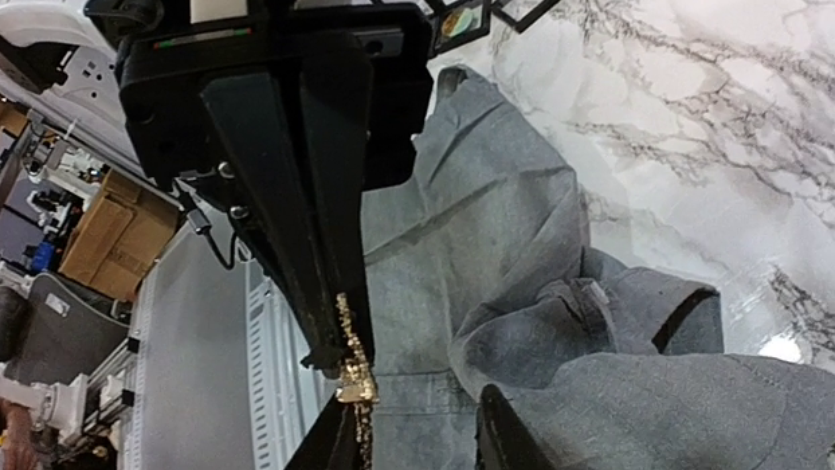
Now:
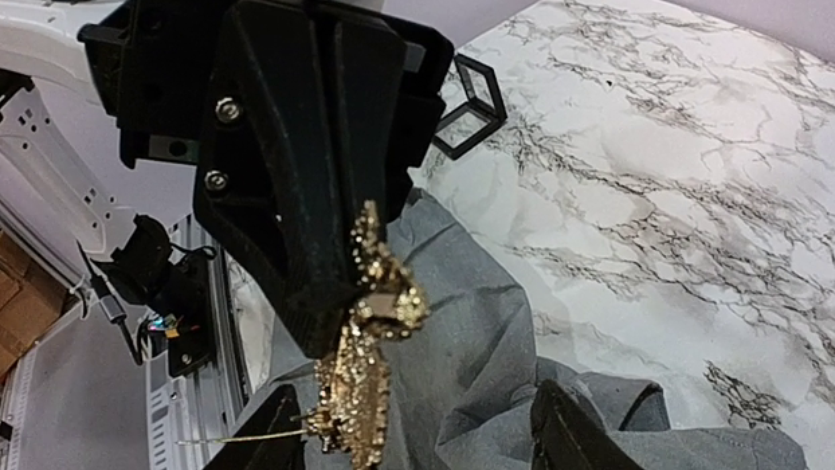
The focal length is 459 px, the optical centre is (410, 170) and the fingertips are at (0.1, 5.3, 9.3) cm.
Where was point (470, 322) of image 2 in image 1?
[513, 209]
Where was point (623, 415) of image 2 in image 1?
[661, 322]
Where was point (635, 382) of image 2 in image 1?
[684, 284]
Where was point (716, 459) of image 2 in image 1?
[732, 402]
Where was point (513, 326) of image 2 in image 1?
[555, 214]
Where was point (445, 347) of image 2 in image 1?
[490, 235]
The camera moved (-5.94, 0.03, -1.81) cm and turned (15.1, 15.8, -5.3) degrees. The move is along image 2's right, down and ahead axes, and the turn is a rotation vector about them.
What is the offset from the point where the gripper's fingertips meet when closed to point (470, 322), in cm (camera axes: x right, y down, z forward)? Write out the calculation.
Match in image 1: (513, 209)
Lens distortion: small
Corrected for the turn = (513, 209) rotated by (-15.1, -15.8, 5.3) degrees = (376, 339)
Shift in x = 376 − 470 = -94 px
Pixels from centre = 376 − 410 = -34 px
Depth = (focal length × move right − pixels from centre × move ahead) / shift = (459 × (-5.94) − (-34) × (-1.81)) / (-94) = (-2726.46 − 61.54) / (-94) = -2788 / (-94) = 29.7 cm
Right of the camera ≈ 4.1 cm
Down from the camera ≈ 10.3 cm
Offset = (right, down, depth) − fingertips = (4.1, 10.3, 29.7) − (0.1, 5.3, 9.3) = (4.0, 5.0, 20.4) cm
Would closing now pinch that exact spot? no
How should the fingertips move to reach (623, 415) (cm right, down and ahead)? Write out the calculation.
Match in image 1: (661, 322)
Lens distortion: too large to triangulate
Depth ≈ 21.4 cm
Right of the camera ≈ 12.0 cm
Down from the camera ≈ 13.8 cm
Offset = (right, down, depth) − fingertips = (12.0, 13.8, 21.4) − (0.1, 5.3, 9.3) = (11.9, 8.5, 12.1) cm
Would closing now pinch that exact spot? no
